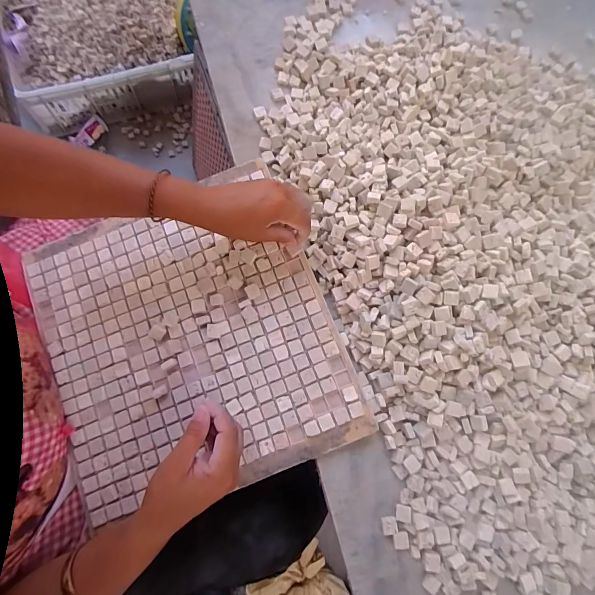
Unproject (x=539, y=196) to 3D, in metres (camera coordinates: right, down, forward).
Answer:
(0.308, -0.129, 0.470)

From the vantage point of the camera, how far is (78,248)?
45.0 cm

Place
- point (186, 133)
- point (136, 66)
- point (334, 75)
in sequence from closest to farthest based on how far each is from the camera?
point (334, 75), point (136, 66), point (186, 133)

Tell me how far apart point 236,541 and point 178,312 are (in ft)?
0.836

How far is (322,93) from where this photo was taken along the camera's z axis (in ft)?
1.675

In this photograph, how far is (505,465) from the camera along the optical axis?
1.275 feet

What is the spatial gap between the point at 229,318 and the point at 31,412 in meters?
0.212

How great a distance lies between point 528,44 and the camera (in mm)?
593

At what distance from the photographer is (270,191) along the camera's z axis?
0.371 meters

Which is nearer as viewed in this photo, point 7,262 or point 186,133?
point 7,262

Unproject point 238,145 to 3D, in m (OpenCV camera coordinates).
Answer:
(-0.079, -0.200, 0.488)

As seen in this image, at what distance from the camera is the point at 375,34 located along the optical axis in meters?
0.558

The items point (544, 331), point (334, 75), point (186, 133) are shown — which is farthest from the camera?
point (186, 133)

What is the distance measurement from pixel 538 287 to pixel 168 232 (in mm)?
440

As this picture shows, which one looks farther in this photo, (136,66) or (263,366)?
(136,66)

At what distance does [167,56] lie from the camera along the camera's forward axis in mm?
962

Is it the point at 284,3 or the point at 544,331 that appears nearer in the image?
the point at 544,331

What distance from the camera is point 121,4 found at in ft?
3.023

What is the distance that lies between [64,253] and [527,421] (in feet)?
1.861

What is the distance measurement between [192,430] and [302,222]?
231mm

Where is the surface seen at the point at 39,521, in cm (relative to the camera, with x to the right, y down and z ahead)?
(-24.9, 21.6, 35.6)

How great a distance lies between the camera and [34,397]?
0.369 meters

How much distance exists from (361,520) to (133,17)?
3.863 ft
